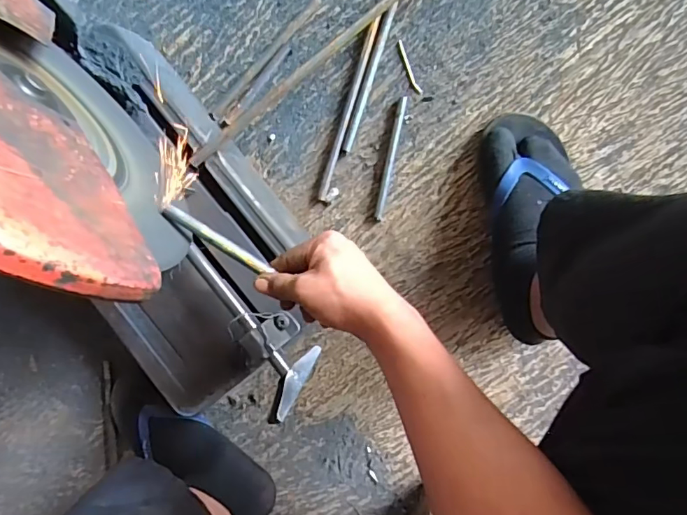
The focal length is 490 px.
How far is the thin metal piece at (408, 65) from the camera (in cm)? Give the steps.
Opposite edges: (397, 40), (420, 95)
Actual size ≈ 7.3 cm
Size in pixels = √((420 − 397)² + (95 − 40)²) = 60 px
Distance = focal length × actual size / size in pixels = 490 × 7.3 / 60 = 59.6 cm
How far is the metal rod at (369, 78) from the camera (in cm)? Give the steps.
Opposite edges: (392, 4), (345, 153)
Actual size ≈ 19.5 cm
Size in pixels = √((392 − 345)² + (153 − 4)²) = 156 px
Distance = focal length × actual size / size in pixels = 490 × 19.5 / 156 = 61.2 cm
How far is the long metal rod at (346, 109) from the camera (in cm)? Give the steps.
Opposite edges: (373, 20), (320, 202)
Actual size ≈ 23.8 cm
Size in pixels = √((373 − 320)² + (202 − 20)²) = 190 px
Distance = focal length × actual size / size in pixels = 490 × 23.8 / 190 = 61.4 cm
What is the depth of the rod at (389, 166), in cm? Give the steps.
Opposite edges: (403, 96), (377, 221)
Actual size ≈ 15.9 cm
Size in pixels = √((403 − 377)² + (221 − 96)²) = 128 px
Distance = focal length × actual size / size in pixels = 490 × 15.9 / 128 = 60.9 cm
